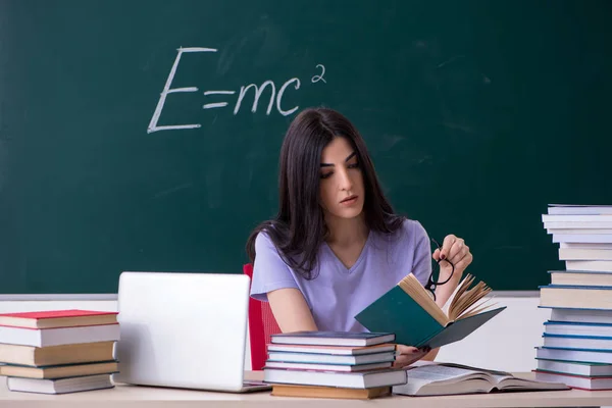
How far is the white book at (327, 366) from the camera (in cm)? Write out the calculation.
Endpoints: (263, 366), (390, 367)
True span ≈ 23.0 cm
Span in pixels = sqrt((390 - 263)^2 + (367 - 366)^2) = 127 px
Focal length ≈ 1510 px
Distance from the camera = focal length * true span / span in pixels = 1510 * 23.0 / 127 = 273.5 cm
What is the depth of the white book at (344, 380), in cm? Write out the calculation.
Endpoints: (263, 379), (407, 379)
True span ≈ 26.0 cm
Span in pixels = 407 - 263 = 144 px
Distance from the camera = focal length * true span / span in pixels = 1510 * 26.0 / 144 = 272.6 cm
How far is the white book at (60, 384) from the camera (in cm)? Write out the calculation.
Endpoints: (7, 386), (113, 383)
True span ≈ 19.9 cm
Span in pixels = sqrt((113 - 7)^2 + (386 - 383)^2) = 106 px
Distance from the camera = focal length * true span / span in pixels = 1510 * 19.9 / 106 = 283.5 cm
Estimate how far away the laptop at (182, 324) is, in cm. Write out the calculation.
Endpoints: (115, 381), (259, 382)
True span ≈ 27.0 cm
Span in pixels = sqrt((259 - 115)^2 + (382 - 381)^2) = 144 px
Distance from the camera = focal length * true span / span in pixels = 1510 * 27.0 / 144 = 283.1 cm
